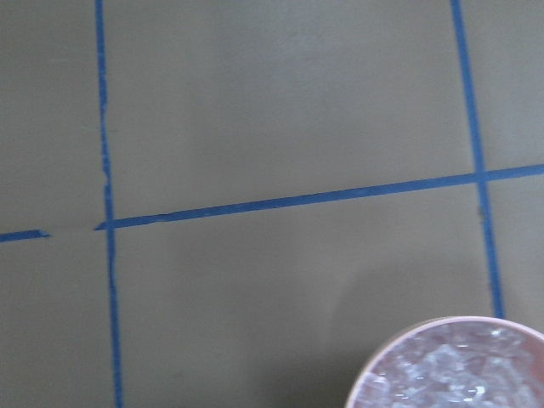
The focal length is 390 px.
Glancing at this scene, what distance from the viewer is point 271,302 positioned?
16.62 inches

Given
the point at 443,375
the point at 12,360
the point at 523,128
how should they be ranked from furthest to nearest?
1. the point at 12,360
2. the point at 523,128
3. the point at 443,375

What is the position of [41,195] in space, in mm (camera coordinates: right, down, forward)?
(-273, -8, 463)

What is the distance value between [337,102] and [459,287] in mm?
232

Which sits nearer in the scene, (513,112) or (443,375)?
(443,375)

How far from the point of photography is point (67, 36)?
47.6 cm

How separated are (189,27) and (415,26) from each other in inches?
9.96

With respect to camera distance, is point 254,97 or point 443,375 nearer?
point 443,375

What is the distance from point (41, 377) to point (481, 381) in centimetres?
45.8

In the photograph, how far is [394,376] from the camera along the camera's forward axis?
0.353 m

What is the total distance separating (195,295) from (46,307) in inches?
7.01

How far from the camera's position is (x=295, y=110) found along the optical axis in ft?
1.425

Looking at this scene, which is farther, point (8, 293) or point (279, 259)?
point (8, 293)

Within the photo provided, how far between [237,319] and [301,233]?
11.6cm

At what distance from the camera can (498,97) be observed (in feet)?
1.343

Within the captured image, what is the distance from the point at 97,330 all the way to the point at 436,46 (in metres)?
0.486

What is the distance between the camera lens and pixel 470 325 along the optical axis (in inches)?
13.11

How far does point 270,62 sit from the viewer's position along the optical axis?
0.442 metres

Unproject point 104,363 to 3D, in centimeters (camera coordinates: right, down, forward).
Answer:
(-18.8, 17.9, 43.8)

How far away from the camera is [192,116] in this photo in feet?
1.470

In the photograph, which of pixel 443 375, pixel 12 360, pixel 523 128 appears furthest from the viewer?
pixel 12 360

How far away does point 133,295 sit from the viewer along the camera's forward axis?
1.444ft

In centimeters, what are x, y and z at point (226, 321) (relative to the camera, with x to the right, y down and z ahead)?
(-5.0, 12.9, 42.6)
